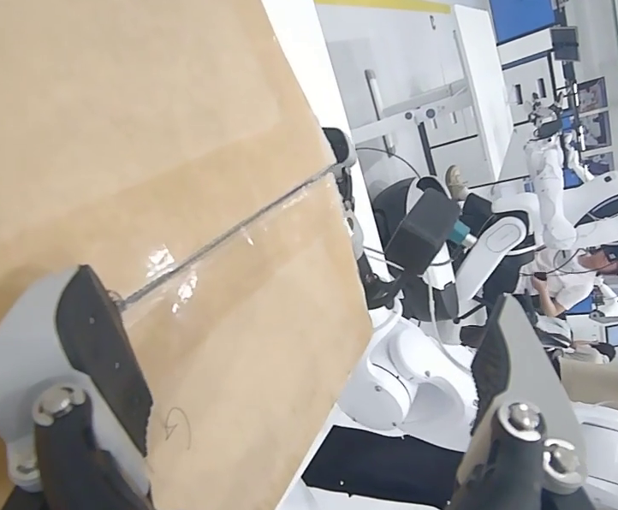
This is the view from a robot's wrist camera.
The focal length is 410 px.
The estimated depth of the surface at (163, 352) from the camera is 144 millimetres.
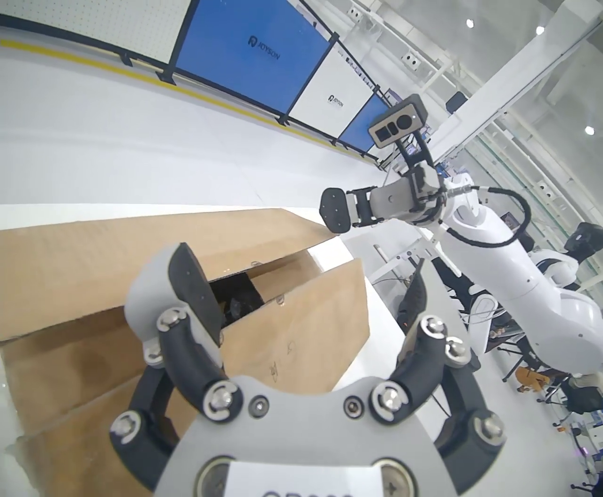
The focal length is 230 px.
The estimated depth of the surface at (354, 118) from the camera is 3764 millimetres.
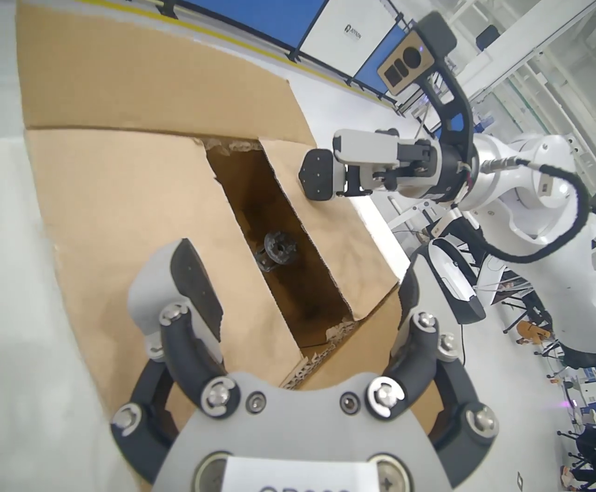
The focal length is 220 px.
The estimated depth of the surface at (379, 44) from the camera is 3093 millimetres.
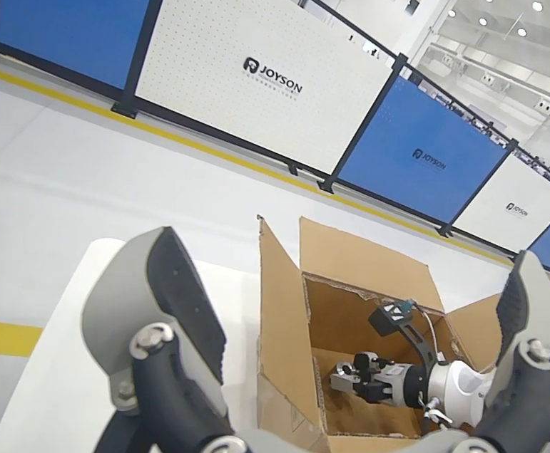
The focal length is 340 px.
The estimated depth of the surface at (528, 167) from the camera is 2953 millimetres.
